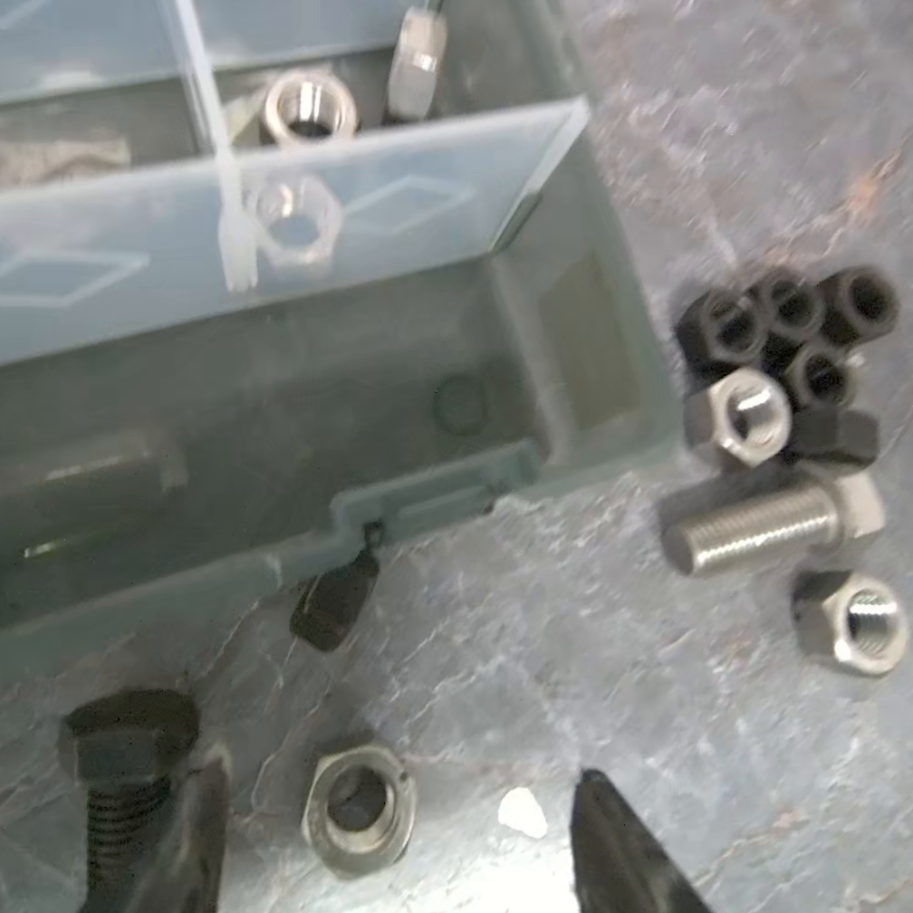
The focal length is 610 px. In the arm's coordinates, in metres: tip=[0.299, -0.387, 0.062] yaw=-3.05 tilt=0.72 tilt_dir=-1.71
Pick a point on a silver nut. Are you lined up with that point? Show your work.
Silver nut: pixel (358, 816)
Spot straight below the gripper: (348, 733)
Gap right in the picture ≈ 0.003 m
Gap up in the picture ≈ -0.016 m
Picture right, in the arm's axes = (cos(yaw), sin(yaw)) = (cos(-3.05), sin(-3.05)) = (-0.996, -0.091)
Picture up, in the arm's axes = (-sin(yaw), cos(yaw)) = (0.091, -0.996)
Move = gap right × picture right + gap up × picture up = 0.003 × (-0.996, -0.091) + (-0.016) × (0.091, -0.996) = (-0.004, 0.016) m
New position = tip + move = (0.299, -0.387) + (-0.004, 0.016) = (0.295, -0.371) m
Distance to move = √((-0.004)² + 0.016²) = 0.016 m
Lined up (within 0.02 m)? 0.016 < 0.02, so yes
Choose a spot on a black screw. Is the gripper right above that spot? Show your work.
Black screw: pixel (127, 762)
Spot straight below the gripper: (348, 733)
Gap right in the picture ≈ -0.045 m
Gap up in the picture ≈ 0.001 m
Picture right, in the arm's axes = (cos(yaw), sin(yaw)) = (cos(-3.05), sin(-3.05)) = (-0.996, -0.091)
Picture up, in the arm's axes = (-sin(yaw), cos(yaw)) = (0.091, -0.996)
Move = gap right × picture right + gap up × picture up = -0.045 × (-0.996, -0.091) + 0.001 × (0.091, -0.996) = (0.045, 0.003) m
New position = tip + move = (0.299, -0.387) + (0.045, 0.003) = (0.344, -0.384) m
Distance to move = √(0.045² + 0.003²) = 0.045 m
Lined up (within 0.02 m)? 0.045 ≥ 0.02, so no
